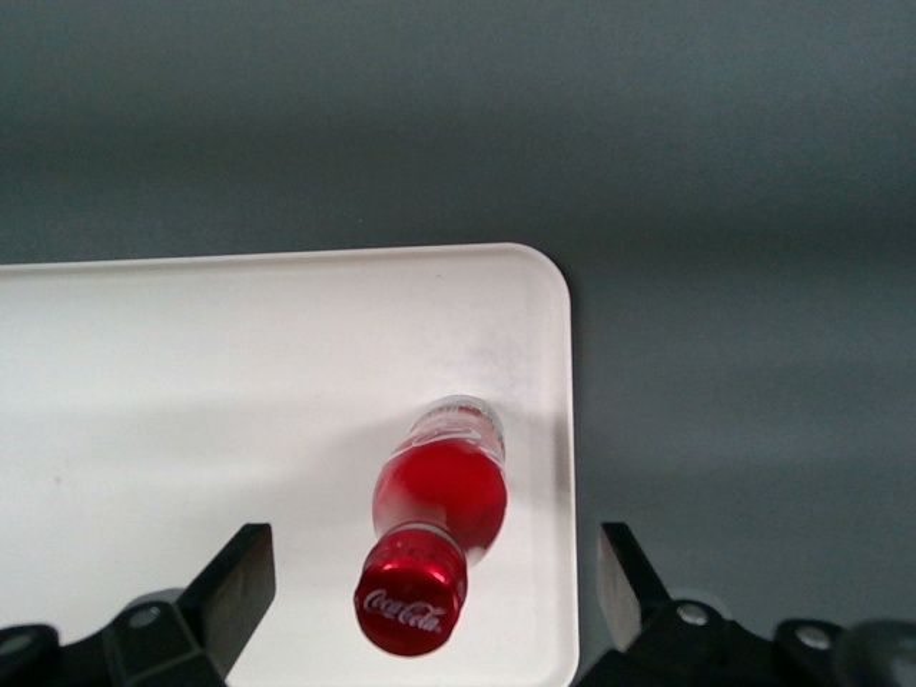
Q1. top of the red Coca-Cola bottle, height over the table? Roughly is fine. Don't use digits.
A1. Eighteen centimetres.

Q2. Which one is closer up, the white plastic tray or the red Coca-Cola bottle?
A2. The red Coca-Cola bottle.

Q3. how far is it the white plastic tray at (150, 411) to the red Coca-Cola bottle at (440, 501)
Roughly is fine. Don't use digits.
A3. Twenty-three centimetres.

